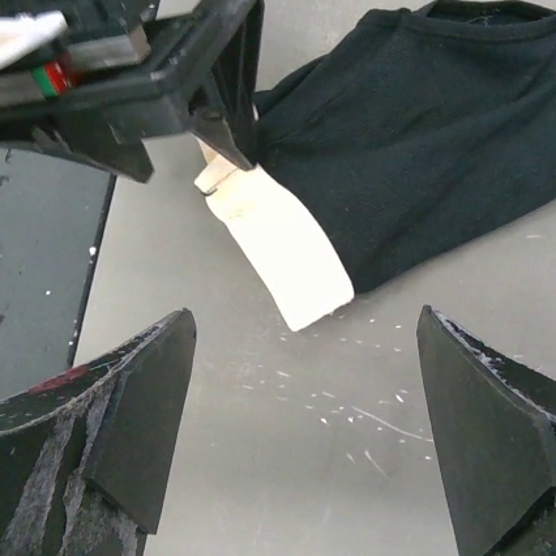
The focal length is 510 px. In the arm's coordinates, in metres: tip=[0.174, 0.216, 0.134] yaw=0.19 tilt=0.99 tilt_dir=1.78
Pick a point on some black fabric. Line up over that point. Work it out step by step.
Black fabric: at (453, 115)
Where the gripper would land: (314, 323)
Error right in the image ≈ 0.073 m
Error up in the image ≈ 0.110 m
Image right, in the arm's axes = (cos(yaw), sin(yaw)) = (cos(0.19), sin(0.19)) = (0.982, 0.189)
Image up, in the arm's axes = (-sin(yaw), cos(yaw)) = (-0.189, 0.982)
Move = error right × image right + error up × image up = 0.073 × (0.982, 0.189) + 0.110 × (-0.189, 0.982) = (0.051, 0.122) m
New position = tip + move = (0.174, 0.216) + (0.051, 0.122) = (0.225, 0.338) m
Length of the move = √(0.051² + 0.122²) = 0.132 m
Lined up before the move (within 0.02 m)? 0.132 ≥ 0.02, so no
